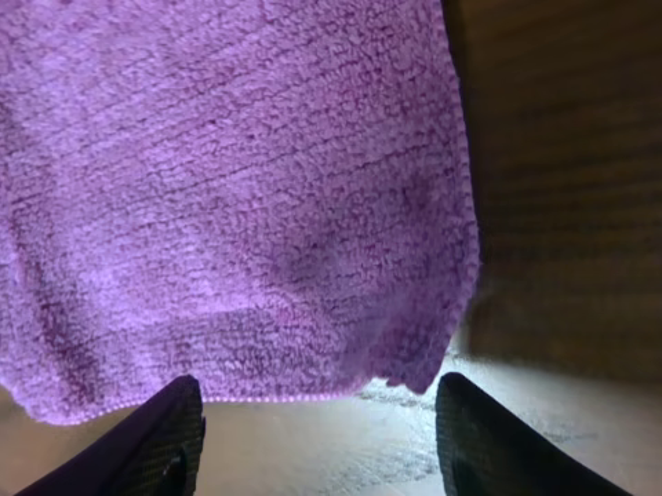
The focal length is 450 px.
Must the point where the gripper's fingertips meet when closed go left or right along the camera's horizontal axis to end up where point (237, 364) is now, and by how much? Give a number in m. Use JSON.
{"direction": "left", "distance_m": 0.022}

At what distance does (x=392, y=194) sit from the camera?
0.10 meters

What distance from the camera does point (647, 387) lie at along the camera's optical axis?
0.09m

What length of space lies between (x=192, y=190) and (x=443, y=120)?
0.07 m

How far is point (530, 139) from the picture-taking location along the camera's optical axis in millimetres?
90

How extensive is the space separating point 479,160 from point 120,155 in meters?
0.10

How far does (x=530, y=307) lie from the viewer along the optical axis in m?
0.10

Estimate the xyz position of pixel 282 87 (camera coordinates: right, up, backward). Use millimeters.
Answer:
(-12, 38, -104)

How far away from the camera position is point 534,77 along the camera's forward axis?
87 millimetres

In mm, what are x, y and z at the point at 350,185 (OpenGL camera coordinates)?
(5, 15, -104)

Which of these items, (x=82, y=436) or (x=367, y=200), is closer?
(x=367, y=200)

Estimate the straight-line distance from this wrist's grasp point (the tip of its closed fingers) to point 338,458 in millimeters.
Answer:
44

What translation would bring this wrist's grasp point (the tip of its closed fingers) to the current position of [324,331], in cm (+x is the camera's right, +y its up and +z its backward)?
(0.2, 1.3, -1.9)

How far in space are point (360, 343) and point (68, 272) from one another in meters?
0.10

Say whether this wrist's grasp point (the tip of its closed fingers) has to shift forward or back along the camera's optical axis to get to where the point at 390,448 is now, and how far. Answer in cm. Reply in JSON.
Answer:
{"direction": "forward", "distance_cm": 2.7}

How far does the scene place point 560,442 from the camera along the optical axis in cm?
10.3

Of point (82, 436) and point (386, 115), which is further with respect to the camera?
point (82, 436)

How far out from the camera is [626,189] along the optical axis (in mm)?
86

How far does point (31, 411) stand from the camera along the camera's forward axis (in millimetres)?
154

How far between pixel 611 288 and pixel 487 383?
3.4 cm

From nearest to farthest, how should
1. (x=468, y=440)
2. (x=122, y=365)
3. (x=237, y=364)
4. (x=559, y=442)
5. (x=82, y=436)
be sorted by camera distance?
(x=468, y=440), (x=559, y=442), (x=237, y=364), (x=122, y=365), (x=82, y=436)

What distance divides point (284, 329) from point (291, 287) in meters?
0.01

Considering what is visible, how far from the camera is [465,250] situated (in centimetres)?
9.5

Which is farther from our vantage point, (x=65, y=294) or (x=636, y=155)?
(x=65, y=294)

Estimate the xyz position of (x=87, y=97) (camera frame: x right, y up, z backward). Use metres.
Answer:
(-0.071, 0.044, -0.127)

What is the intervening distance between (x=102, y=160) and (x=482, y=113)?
107 mm

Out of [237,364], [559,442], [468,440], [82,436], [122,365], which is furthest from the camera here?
[82,436]
